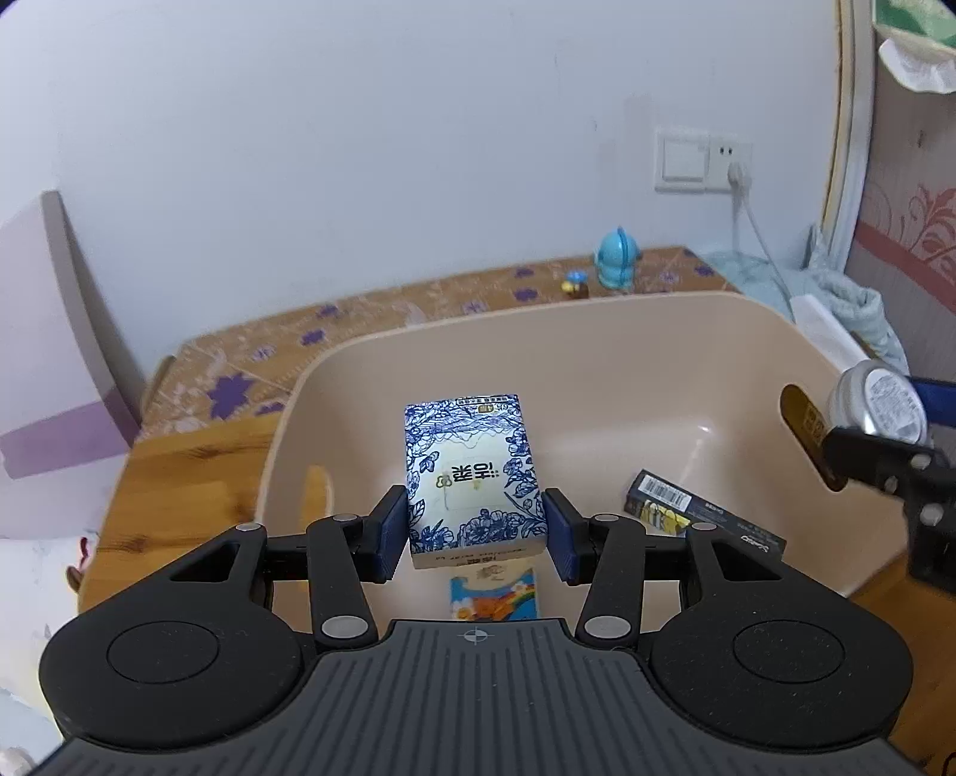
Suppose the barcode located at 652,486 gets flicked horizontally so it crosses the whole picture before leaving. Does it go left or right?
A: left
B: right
A

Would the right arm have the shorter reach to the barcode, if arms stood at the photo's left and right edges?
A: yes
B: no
A

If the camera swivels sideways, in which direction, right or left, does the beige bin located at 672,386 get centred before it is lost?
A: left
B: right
B

